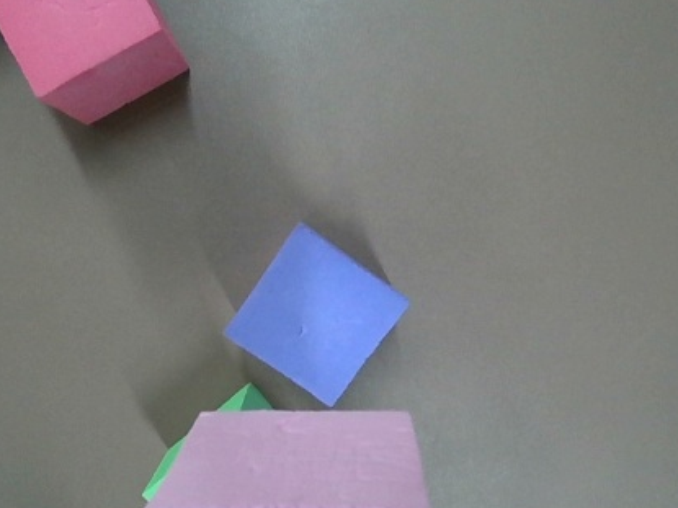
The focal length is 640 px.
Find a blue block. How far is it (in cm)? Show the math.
Location: (317, 316)
Endpoints: (262, 278), (370, 354)
Span in the image = √((370 − 262)² + (354 − 278)²) = 132 px
Real span ≈ 5.8 cm
Distance = focal length × real span ÷ span in the image = 640 × 5.8 ÷ 132 = 28.1 cm
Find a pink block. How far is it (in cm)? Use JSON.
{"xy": [71, 2], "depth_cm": 25.5}
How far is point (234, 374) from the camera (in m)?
0.343
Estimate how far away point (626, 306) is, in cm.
34.8
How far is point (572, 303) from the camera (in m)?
0.346
